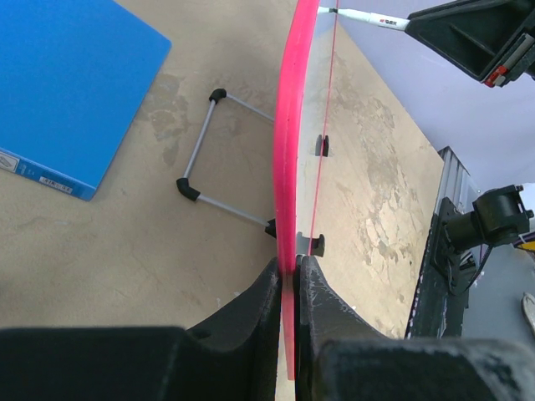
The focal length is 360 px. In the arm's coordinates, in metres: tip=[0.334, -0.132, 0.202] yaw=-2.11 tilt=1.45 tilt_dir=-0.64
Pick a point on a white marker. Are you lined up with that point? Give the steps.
White marker: pixel (391, 22)
Going straight down, the gripper lands at: (144, 342)
Offset right in the picture ~ 0.085 m
Offset up in the picture ~ 0.248 m
Picture right, in the arm's axes = (cos(yaw), sin(yaw)) = (cos(-2.11), sin(-2.11)) = (-0.513, -0.858)
Picture up, in the arm's axes = (-sin(yaw), cos(yaw)) = (0.858, -0.513)
Move = offset right * picture right + offset up * picture up = 0.085 * (-0.513, -0.858) + 0.248 * (0.858, -0.513) = (0.169, -0.200) m
Target = tip + move = (0.334, -0.132) + (0.169, -0.200) = (0.503, -0.332) m
Length of the move = sqrt(0.169**2 + (-0.200)**2) = 0.262 m
Lined up (within 0.02 m)? 0.262 >= 0.02, so no
